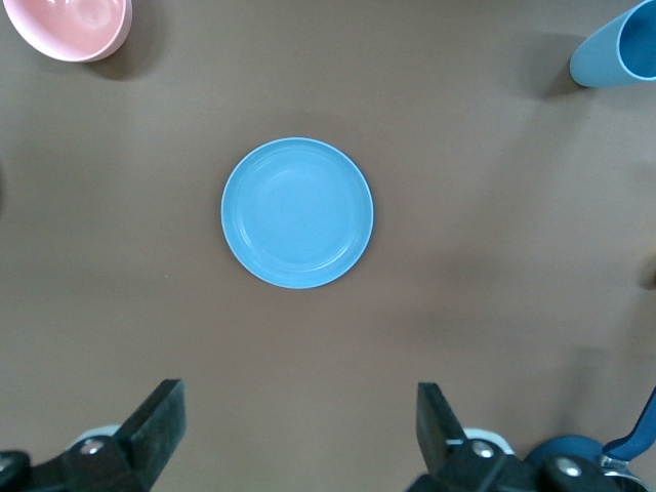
Input: I want to know how far the spot at (278, 274) is from the camera. Measure in centimetres. No need to be exact. Format: JSON
Output: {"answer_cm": 55}
Input: Find the depth of the spot at (91, 39). Measure in centimetres. No need to be exact. Format: JSON
Output: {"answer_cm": 49}
Input: Tell me the distance from the viewpoint to the spot at (313, 63). Measure in centimetres. No need to be exact. Format: JSON
Output: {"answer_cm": 50}
Input: what is distance of the spot at (49, 72) to the camera
Measure in centimetres. No need to be exact. Format: JSON
Output: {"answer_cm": 50}
Input: If I'm looking through this camera, how far away is the spot at (308, 85)? Measure in centimetres. No need to be exact. Format: JSON
Output: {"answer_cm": 51}
Input: How far is the spot at (308, 85) away from the spot at (278, 274)? Measure in centimetres. No need to be exact. Format: JSON
Output: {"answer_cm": 25}
Input: Is distance camera to the spot at (420, 299) smaller than 20 cm? Format: JSON
Output: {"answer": false}
Input: Is the spot at (613, 207) less than 20 cm out from the lens? Format: JSON
Output: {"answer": false}
